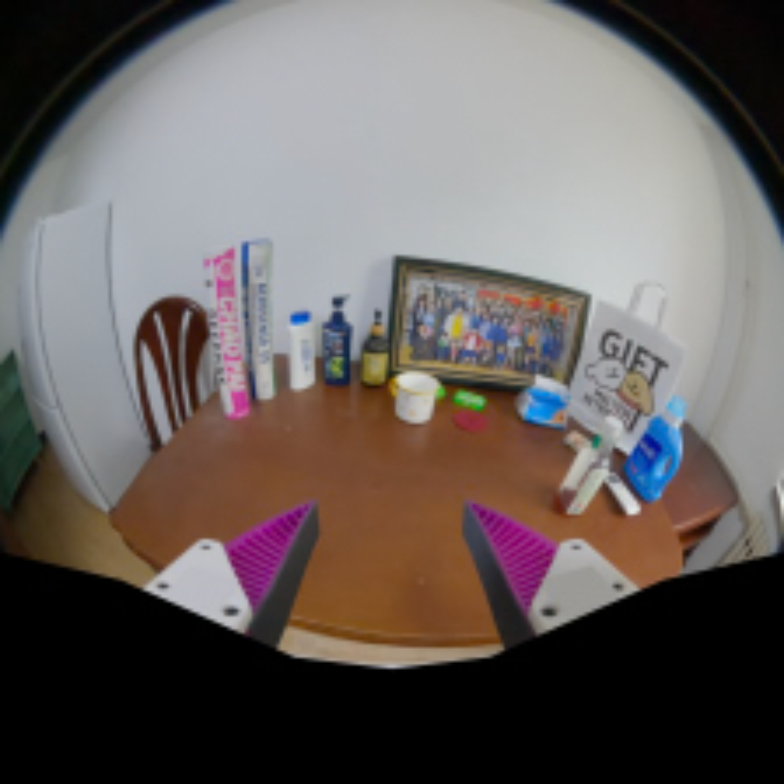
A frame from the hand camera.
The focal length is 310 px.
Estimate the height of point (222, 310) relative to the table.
Its height is 25.1 centimetres.
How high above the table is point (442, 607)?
It's 0.0 centimetres up.
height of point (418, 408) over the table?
It's 4.3 centimetres up.
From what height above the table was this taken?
The camera is at 41.6 centimetres.
